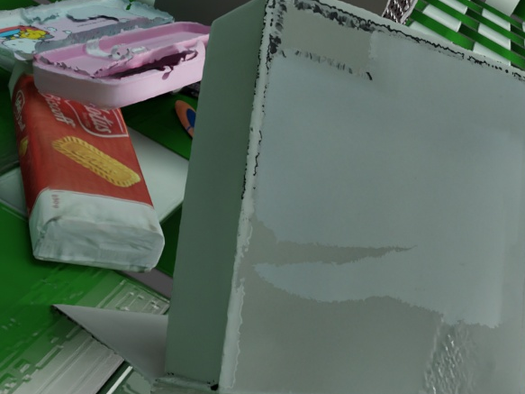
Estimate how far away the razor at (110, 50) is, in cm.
76.2
